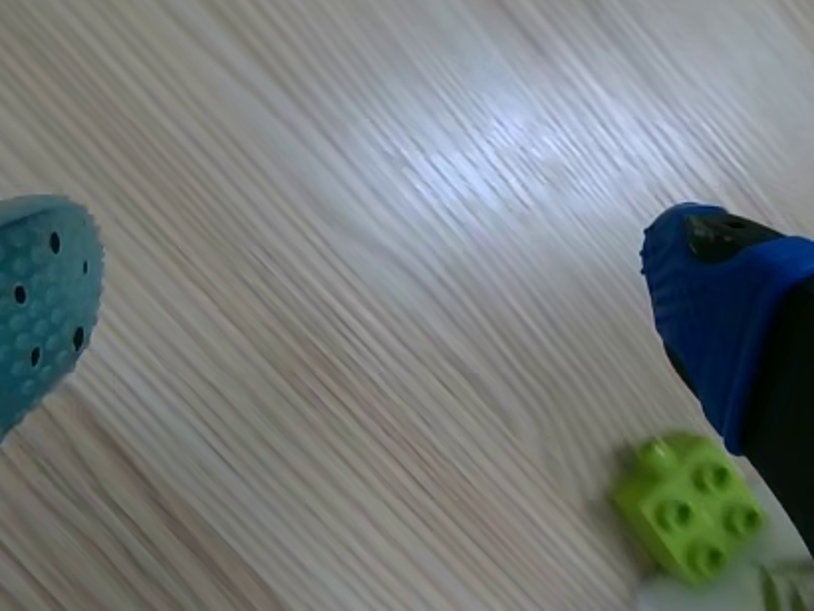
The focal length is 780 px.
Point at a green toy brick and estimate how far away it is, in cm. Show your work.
Location: (681, 500)
Edge pixels: (634, 450), (735, 551)
Apparent size = sqrt((735 - 634)^2 + (551 - 450)^2) = 143 px
Physical size: about 4.1 cm
Distance = focal length * physical size / apparent size = 780 * 4.1 / 143 = 22.4 cm
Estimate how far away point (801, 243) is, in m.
0.095
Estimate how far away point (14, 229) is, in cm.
9.9
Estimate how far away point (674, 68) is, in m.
0.264
